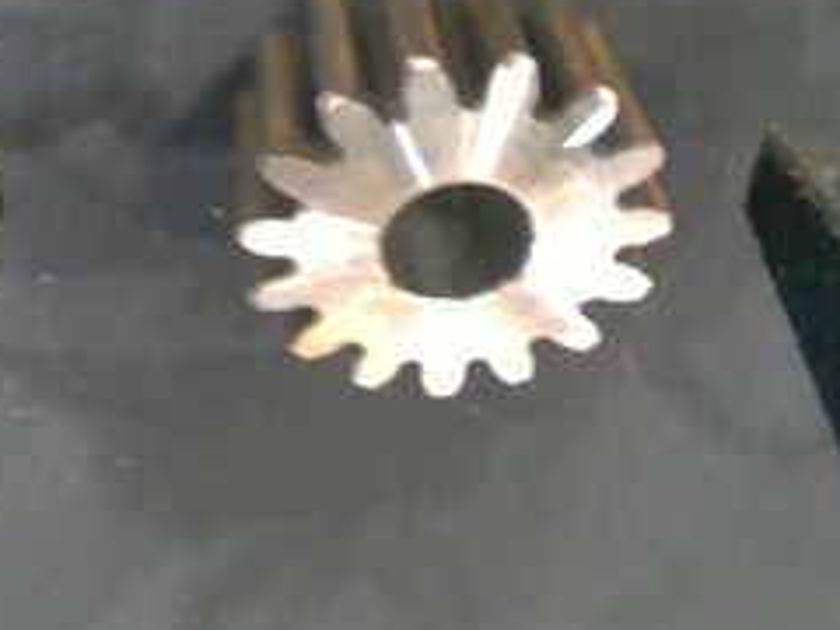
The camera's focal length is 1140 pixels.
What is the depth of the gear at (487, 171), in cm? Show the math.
True span ≈ 4.0 cm
Opposite edges: (243, 171), (656, 171)
Span in the image = 656 − 243 = 413 px
Distance from the camera = focal length × true span ÷ span in the image = 1140 × 4.0 ÷ 413 = 11.0 cm
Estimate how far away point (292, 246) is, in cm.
11.3
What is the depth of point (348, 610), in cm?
19.0
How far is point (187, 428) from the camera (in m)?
0.163
